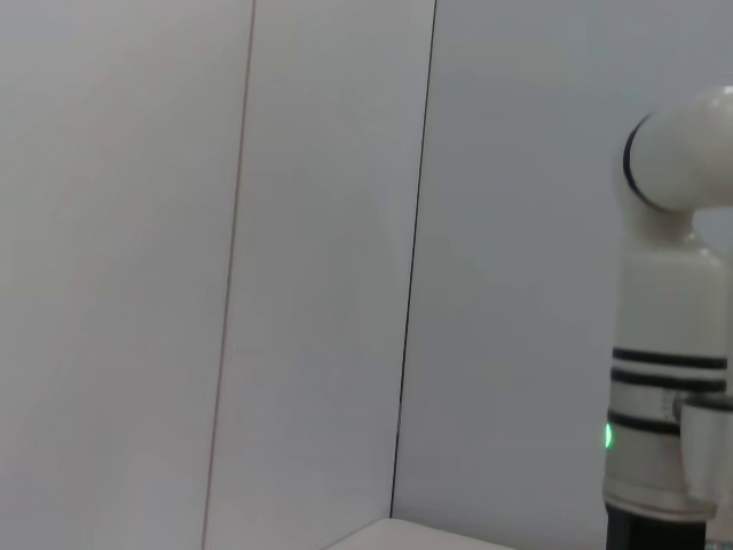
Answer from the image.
I want the one farther from the camera, point (188,305) or point (265,281). point (265,281)
Would point (700,227) be more than 400mm from the camera in this shot? True or false? true
depth of point (412,272) 921mm
Based on this photo, what's the distance between point (700,227) and point (217,127)? 561mm
Could you tell me how far apart point (412,272) and point (46,526) really are? 566mm
does the camera sit more than 550mm from point (380,112)
True or false? true
is point (46,526) closer than 1000mm to the camera
True or false? true
